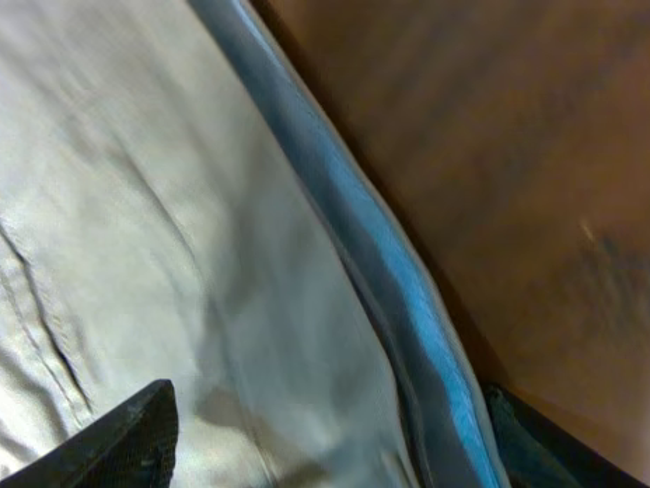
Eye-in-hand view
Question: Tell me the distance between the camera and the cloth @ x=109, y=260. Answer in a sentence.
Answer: That's 134 millimeters.

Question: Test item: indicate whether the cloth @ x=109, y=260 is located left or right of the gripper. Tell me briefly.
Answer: My answer: left.

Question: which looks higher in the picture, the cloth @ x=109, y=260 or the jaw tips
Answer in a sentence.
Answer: In the picture, the cloth @ x=109, y=260 appears higher than the jaw tips.

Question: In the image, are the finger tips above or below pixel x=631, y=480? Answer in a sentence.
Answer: The finger tips appear above pixel x=631, y=480 in the image.

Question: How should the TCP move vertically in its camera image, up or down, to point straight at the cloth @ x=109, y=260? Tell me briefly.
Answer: In the picture, up.

